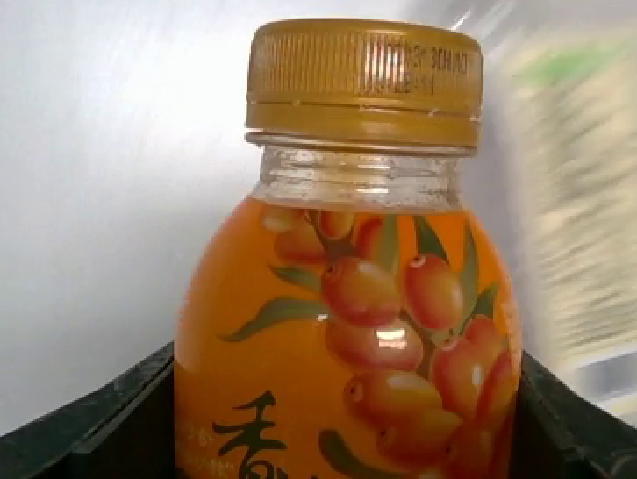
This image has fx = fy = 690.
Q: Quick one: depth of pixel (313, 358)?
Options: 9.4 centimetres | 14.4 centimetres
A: 9.4 centimetres
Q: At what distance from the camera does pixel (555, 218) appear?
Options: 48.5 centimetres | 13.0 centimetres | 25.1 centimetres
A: 25.1 centimetres
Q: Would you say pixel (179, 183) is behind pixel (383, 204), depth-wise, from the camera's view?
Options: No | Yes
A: Yes
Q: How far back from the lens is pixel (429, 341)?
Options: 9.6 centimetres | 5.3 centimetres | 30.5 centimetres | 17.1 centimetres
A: 9.6 centimetres
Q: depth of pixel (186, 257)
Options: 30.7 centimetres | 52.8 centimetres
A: 30.7 centimetres
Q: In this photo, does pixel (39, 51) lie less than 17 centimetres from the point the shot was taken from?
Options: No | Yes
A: No
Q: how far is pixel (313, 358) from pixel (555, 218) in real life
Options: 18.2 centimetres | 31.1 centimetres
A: 18.2 centimetres
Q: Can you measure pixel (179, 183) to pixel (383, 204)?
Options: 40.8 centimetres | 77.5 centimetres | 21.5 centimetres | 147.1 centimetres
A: 21.5 centimetres
